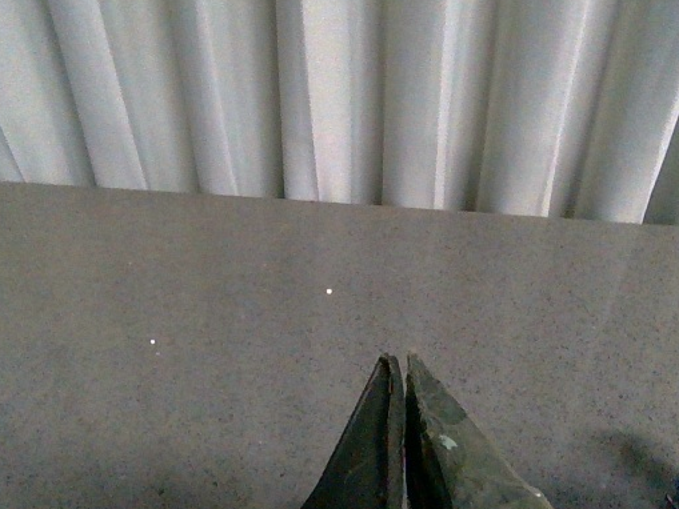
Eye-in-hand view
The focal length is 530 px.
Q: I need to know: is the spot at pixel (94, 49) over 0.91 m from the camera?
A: nope
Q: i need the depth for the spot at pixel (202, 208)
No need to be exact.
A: 73 cm
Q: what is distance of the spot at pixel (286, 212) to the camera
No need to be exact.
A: 72 cm
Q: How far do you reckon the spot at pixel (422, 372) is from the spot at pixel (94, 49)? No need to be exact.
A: 70 cm
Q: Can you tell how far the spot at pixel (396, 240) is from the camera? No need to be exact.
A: 65 cm
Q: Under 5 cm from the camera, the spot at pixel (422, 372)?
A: nope
